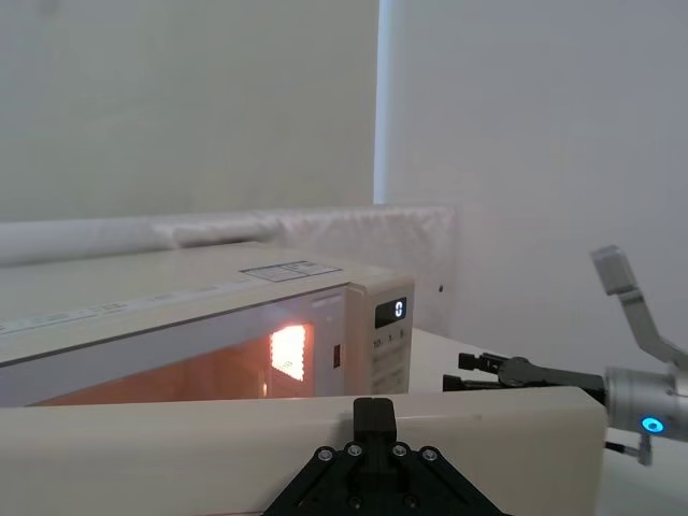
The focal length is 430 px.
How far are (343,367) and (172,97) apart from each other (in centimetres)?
48.9

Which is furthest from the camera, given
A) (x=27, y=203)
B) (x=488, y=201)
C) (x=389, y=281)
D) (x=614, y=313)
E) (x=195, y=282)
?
(x=488, y=201)

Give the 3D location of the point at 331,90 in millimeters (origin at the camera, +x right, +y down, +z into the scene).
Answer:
(-35, -355, 901)

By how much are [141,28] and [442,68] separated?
2.255 ft

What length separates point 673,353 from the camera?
370mm

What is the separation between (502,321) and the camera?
1.038m

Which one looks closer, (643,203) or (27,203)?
(27,203)

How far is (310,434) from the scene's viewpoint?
16.0 centimetres

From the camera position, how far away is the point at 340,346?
411mm

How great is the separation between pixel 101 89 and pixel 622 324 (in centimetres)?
103.6

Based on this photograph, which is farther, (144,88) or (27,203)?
(144,88)

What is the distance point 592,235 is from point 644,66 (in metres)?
0.337

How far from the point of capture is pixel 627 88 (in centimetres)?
82.8

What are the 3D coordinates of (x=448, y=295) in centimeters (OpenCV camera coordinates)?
(26.4, 9.7, 112.2)

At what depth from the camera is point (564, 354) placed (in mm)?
968

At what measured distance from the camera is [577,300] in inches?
36.89

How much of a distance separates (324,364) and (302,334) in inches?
1.51

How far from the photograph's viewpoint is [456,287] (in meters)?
1.090

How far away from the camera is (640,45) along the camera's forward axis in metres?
0.807

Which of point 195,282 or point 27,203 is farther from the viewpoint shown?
point 27,203

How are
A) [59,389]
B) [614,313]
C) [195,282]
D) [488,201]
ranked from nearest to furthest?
[59,389]
[195,282]
[614,313]
[488,201]

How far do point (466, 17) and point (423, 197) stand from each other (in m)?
0.425

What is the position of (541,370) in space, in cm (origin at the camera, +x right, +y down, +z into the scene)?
(19.5, 11.3, 42.8)
